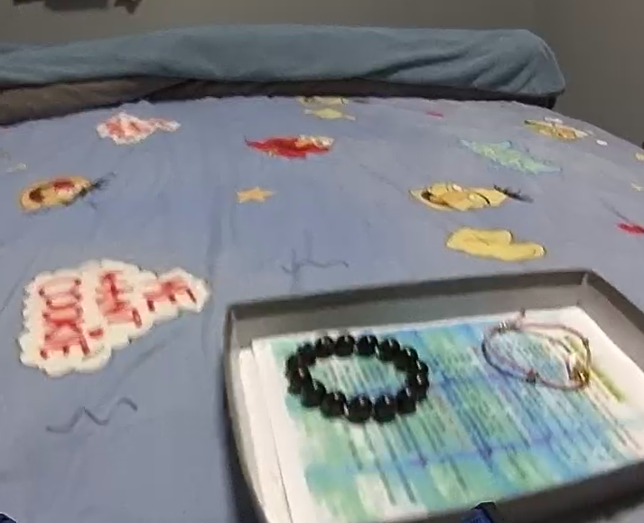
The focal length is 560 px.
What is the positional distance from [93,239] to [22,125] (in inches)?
24.02

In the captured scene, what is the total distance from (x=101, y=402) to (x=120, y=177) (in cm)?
44.2

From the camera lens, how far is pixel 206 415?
0.31 meters

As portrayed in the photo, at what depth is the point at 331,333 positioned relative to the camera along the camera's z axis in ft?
1.26

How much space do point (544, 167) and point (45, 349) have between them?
73.1 cm

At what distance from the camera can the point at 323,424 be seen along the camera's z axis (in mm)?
307

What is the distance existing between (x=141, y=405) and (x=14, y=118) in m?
0.92

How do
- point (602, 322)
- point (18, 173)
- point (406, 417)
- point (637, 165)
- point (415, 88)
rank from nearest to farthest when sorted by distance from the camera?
point (406, 417)
point (602, 322)
point (18, 173)
point (637, 165)
point (415, 88)

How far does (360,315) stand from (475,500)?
0.530 feet

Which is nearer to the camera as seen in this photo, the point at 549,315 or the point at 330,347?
the point at 330,347

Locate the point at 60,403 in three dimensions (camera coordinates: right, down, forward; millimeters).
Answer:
(-160, 84, 306)

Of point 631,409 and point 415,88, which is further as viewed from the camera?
point 415,88

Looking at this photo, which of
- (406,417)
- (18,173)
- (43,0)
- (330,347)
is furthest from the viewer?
(43,0)

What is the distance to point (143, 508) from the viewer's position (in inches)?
9.69

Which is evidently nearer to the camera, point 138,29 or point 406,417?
point 406,417

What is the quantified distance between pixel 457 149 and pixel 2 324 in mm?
700

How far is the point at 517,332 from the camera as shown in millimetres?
397

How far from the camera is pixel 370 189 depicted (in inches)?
25.95

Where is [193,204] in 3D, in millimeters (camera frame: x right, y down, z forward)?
(-140, -65, 605)

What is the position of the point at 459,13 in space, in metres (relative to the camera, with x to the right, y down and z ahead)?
(0.660, -1.170, 2.367)

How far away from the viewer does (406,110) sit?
110.5 cm

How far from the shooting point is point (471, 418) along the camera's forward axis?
0.32 meters

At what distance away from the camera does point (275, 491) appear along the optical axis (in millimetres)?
260
